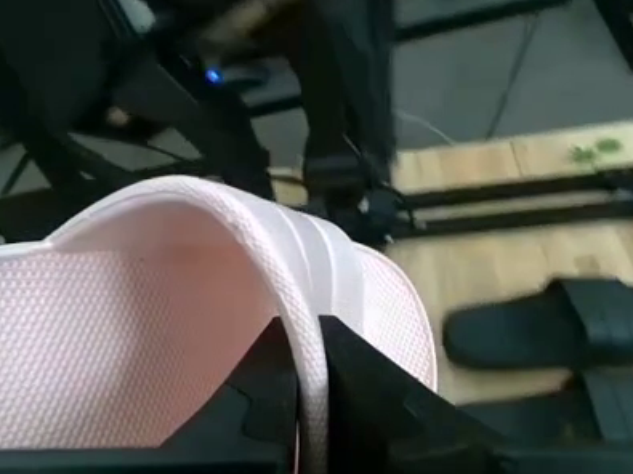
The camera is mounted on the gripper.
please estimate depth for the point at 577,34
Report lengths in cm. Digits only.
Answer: 264.2
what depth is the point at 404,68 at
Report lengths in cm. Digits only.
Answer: 268.6
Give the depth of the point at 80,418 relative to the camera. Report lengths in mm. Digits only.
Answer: 148
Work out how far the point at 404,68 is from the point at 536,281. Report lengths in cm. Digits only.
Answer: 222.0
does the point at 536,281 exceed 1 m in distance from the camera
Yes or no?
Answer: No.
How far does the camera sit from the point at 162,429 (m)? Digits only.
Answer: 0.152
